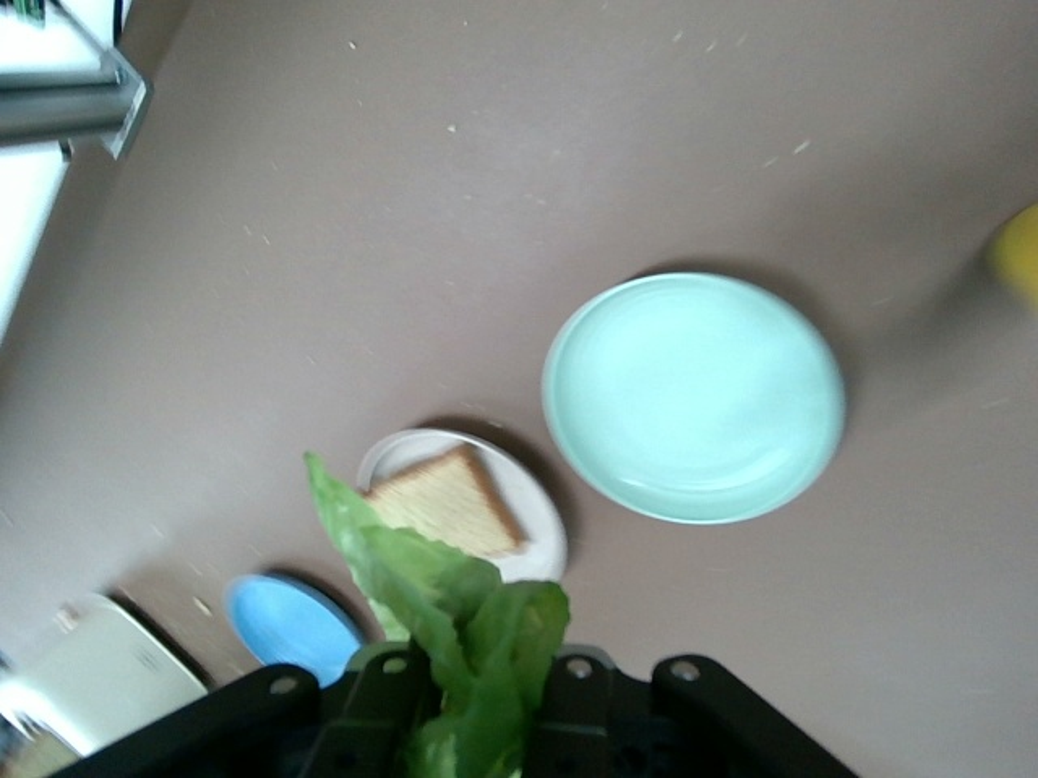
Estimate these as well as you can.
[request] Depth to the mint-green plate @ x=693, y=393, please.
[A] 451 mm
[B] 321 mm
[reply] A
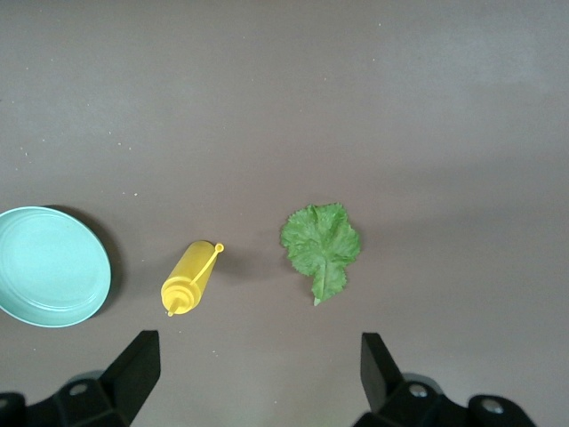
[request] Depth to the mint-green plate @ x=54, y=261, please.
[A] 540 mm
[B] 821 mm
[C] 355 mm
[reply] A
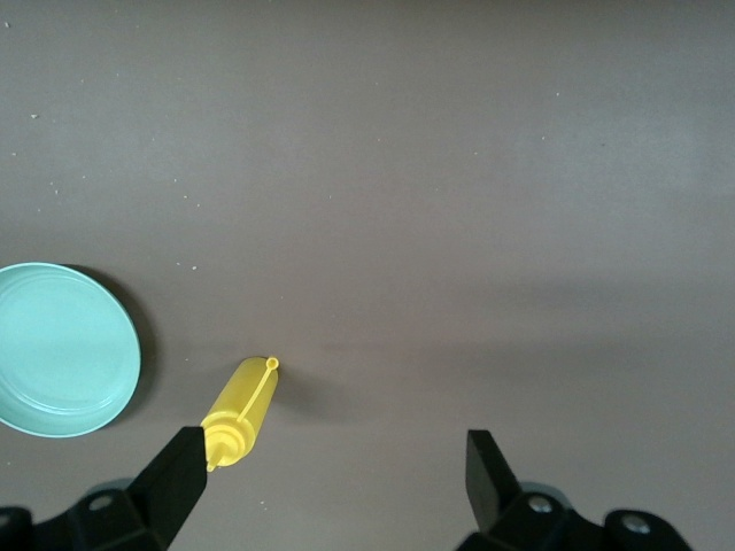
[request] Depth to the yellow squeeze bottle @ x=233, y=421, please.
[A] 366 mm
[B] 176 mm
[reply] A
